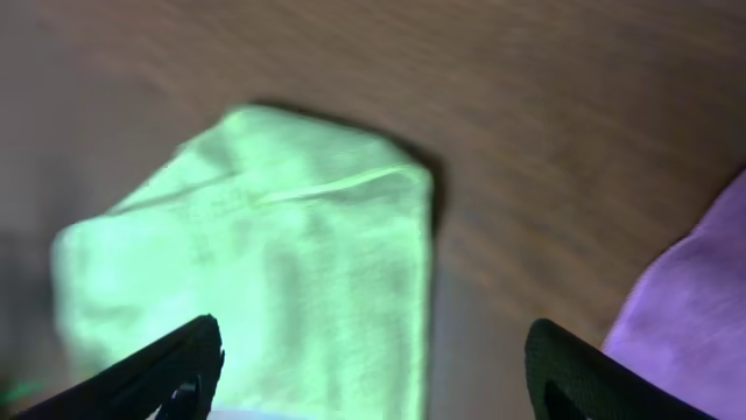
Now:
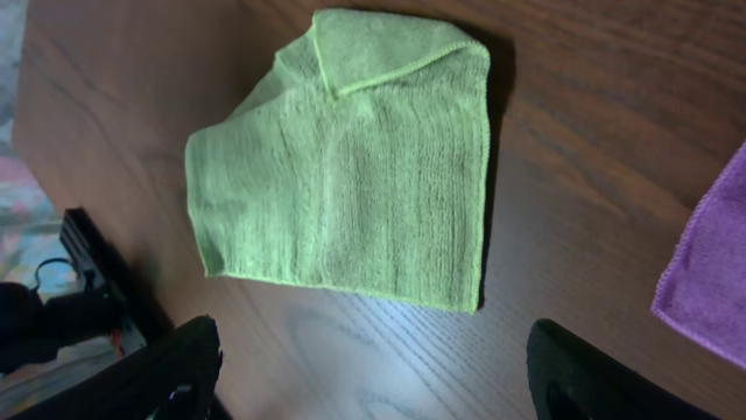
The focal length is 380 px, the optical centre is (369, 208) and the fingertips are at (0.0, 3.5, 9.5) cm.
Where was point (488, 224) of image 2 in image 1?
[432, 340]
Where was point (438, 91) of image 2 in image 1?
[375, 209]
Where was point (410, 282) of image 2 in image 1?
[347, 400]
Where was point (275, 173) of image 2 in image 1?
[185, 277]
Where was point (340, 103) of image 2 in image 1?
[266, 209]
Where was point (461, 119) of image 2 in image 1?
[398, 237]
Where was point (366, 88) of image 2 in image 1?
[295, 198]
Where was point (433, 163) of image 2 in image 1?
[369, 278]
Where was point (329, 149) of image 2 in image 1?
[252, 256]
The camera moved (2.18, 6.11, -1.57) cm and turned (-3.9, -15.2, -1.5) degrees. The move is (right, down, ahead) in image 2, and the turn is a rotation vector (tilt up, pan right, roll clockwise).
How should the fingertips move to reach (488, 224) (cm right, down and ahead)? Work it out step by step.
In image 1: (432, 340)
Lens distortion: small
Corrected for the turn = (432, 340) rotated by (3.9, 15.2, 1.5) degrees = (537, 324)
Parallax in y = 324 - 224 = 100 px
Pixels from centre = 324 - 208 = 116 px
Depth = (focal length × move down - pixels from centre × move ahead) / parallax = (380 × 6.11 - 116 × (-1.57)) / 100 = (2321.8 - (-182.12)) / 100 = 2503.92 / 100 = 25.0 cm
Right of the camera = (x - centre x) × depth / focal length = (488 - 369) × 25.0 / 380 = 7.8 cm
Down from the camera = (y - centre y) × depth / focal length = (224 - 208) × 25.0 / 380 = 1.1 cm
From the fingertips = (right, down, depth) - fingertips = (7.8, 1.1, 25.0) - (0.0, 3.5, 9.5) = (7.8, -2.4, 15.5) cm
Would closing now pinch that exact spot? no
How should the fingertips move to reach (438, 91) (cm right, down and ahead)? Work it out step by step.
In image 1: (375, 209)
Lens distortion: small
Corrected for the turn = (375, 209) rotated by (3.9, 15.2, 1.5) degrees = (479, 184)
Parallax in y = 184 - 91 = 93 px
Pixels from centre = 184 - 208 = -24 px
Depth = (focal length × move down - pixels from centre × move ahead) / parallax = (380 × 6.11 - (-24) × (-1.57)) / 93 = (2321.8 - 37.68) / 93 = 2284.12 / 93 = 24.6 cm
Right of the camera = (x - centre x) × depth / focal length = (438 - 369) × 24.6 / 380 = 4.5 cm
Down from the camera = (y - centre y) × depth / focal length = (91 - 208) × 24.6 / 380 = -7.6 cm
From the fingertips = (right, down, depth) - fingertips = (4.5, -7.6, 24.6) - (0.0, 3.5, 9.5) = (4.5, -11.1, 15.1) cm
Would closing now pinch that exact spot? no
